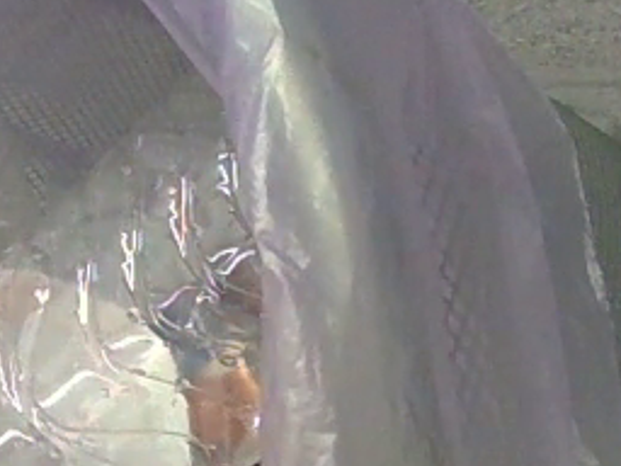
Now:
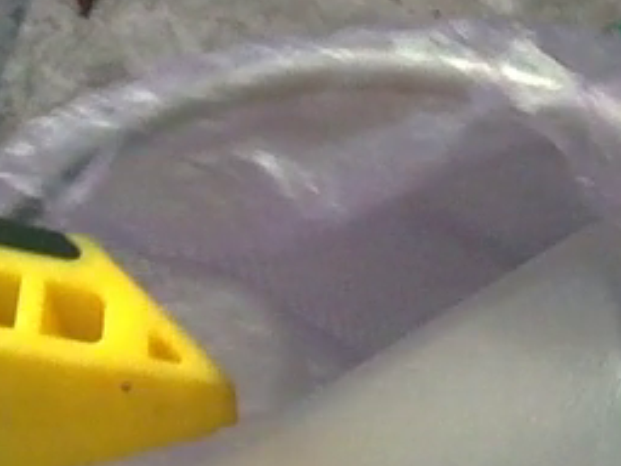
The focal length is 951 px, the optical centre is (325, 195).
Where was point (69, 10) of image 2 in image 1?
out of view
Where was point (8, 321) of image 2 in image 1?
out of view
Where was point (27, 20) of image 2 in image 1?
out of view
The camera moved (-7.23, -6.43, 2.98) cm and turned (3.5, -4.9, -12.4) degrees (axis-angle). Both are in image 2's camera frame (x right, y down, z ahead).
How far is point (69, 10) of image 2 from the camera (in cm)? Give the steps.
In image 1: out of view, so can't triangulate
Depth by eye ~ 72.8 cm
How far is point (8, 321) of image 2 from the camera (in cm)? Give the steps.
In image 1: out of view, so can't triangulate
Depth by eye ~ 15.5 cm
